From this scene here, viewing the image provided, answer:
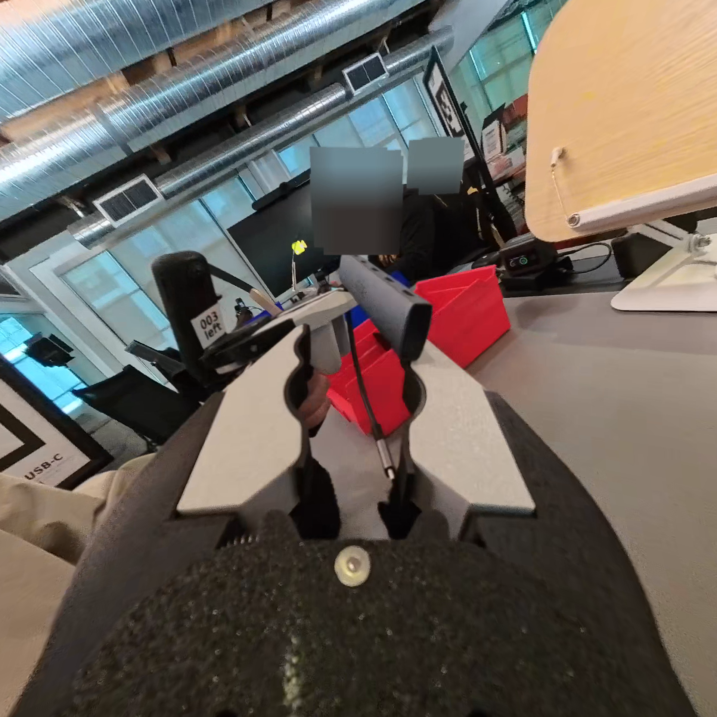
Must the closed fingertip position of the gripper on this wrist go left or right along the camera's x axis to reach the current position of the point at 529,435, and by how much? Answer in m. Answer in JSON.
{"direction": "right", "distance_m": 0.045}

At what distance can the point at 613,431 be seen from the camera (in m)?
0.247

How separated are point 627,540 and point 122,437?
5.044 metres

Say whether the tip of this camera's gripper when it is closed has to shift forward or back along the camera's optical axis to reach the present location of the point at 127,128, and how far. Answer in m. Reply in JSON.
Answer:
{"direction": "forward", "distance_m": 2.480}

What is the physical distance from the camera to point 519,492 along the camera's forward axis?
64 millimetres

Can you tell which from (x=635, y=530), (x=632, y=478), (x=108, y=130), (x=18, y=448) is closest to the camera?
(x=635, y=530)

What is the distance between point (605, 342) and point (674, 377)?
0.086 m

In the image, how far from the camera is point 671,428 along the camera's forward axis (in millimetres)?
225

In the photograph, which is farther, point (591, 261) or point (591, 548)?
point (591, 261)

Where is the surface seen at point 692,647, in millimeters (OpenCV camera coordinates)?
(157, 136, 141)

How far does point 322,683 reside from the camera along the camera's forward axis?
0.038m

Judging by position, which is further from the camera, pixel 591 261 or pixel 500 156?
pixel 500 156

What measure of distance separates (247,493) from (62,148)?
3842 millimetres

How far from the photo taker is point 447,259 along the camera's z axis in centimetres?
134.4

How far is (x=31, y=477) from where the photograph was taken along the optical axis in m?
0.505

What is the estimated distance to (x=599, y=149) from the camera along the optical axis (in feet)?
0.980

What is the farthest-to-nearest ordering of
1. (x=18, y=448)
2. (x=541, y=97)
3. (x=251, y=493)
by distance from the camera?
(x=18, y=448), (x=541, y=97), (x=251, y=493)

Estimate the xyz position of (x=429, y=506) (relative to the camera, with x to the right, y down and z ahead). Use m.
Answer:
(0.017, 0.035, 0.070)

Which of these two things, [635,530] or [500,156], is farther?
[500,156]

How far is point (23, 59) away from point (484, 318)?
10.355 ft

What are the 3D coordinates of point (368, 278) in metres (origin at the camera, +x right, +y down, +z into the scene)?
(0.005, -0.037, 0.141)

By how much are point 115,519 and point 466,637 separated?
2.62 inches

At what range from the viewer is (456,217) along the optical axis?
1338mm

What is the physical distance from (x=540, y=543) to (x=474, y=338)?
0.413 metres

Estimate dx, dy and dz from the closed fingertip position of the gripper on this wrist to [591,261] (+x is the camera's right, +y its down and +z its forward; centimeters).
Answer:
(39.2, -14.8, 35.2)

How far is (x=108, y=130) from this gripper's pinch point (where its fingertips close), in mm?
3744

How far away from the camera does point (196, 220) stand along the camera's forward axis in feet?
15.299
